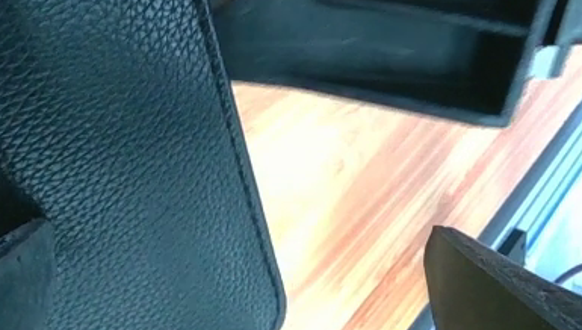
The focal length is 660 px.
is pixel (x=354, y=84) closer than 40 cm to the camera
yes
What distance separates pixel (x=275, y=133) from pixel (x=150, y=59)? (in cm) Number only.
13.6
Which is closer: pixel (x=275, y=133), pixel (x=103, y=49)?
pixel (x=103, y=49)
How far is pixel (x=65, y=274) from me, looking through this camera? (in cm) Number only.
15.3
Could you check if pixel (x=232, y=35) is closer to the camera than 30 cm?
yes
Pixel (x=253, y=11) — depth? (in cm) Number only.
15.2
